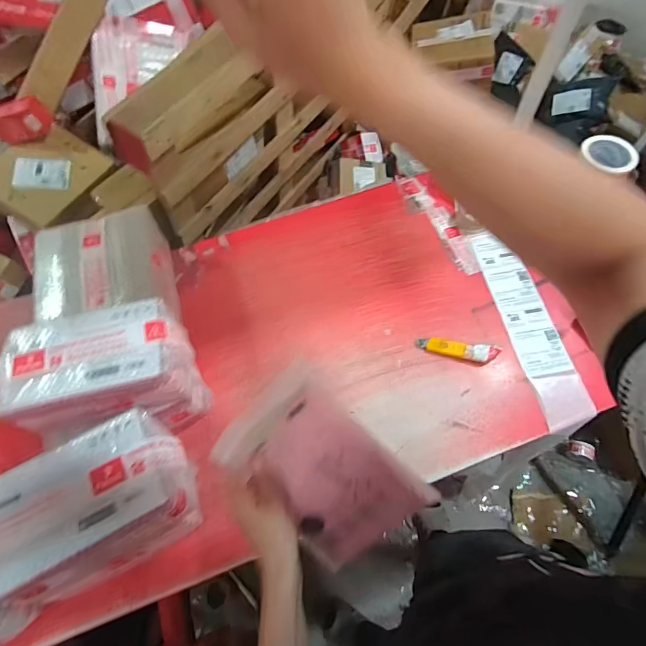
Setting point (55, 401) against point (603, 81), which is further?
point (603, 81)

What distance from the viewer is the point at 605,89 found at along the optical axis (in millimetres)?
2100

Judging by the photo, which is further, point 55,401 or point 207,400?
point 207,400

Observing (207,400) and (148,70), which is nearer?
(207,400)

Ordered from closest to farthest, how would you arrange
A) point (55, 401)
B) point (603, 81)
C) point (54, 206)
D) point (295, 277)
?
point (55, 401), point (295, 277), point (54, 206), point (603, 81)

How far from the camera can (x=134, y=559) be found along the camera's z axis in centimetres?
68.5

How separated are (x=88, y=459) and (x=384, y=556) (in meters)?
1.179

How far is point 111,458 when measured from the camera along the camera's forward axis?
0.569 meters

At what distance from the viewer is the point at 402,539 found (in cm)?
153.1

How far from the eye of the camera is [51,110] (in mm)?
1420

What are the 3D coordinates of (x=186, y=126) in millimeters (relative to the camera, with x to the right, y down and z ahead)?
(-372, -536, 1130)

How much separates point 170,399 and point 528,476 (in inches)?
60.30

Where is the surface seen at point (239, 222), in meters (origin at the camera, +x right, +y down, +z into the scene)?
(-0.362, -0.434, 1.794)

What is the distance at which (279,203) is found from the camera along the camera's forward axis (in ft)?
6.627

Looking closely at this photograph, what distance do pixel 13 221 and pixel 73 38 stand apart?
64.6 centimetres

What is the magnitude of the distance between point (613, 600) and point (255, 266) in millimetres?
901

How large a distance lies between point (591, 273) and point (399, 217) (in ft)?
2.540

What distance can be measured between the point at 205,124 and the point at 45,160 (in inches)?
21.82

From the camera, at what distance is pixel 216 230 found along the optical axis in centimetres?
167.4

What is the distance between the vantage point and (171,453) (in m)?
0.596

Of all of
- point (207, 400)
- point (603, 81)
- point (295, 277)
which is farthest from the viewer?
point (603, 81)

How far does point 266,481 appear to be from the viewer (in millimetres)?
524

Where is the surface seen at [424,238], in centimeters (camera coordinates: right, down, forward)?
(24.6, -20.4, 100.5)
